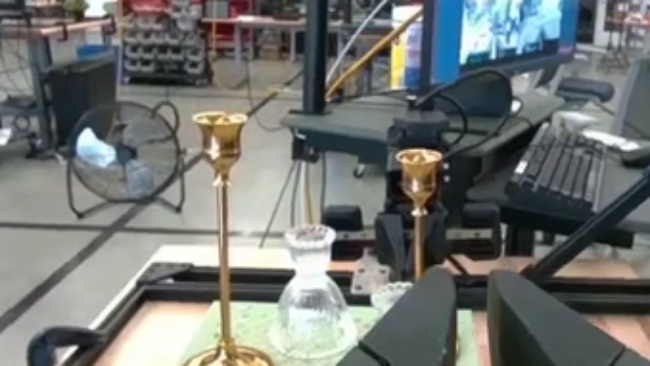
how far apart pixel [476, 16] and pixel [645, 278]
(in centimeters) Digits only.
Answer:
52.9
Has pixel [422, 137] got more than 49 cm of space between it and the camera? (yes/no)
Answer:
yes
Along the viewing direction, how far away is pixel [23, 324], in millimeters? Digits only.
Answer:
2265
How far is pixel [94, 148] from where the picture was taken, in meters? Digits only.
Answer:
3.445
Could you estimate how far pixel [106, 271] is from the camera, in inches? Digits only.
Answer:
102.5
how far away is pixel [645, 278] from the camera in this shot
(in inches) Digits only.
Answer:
31.1
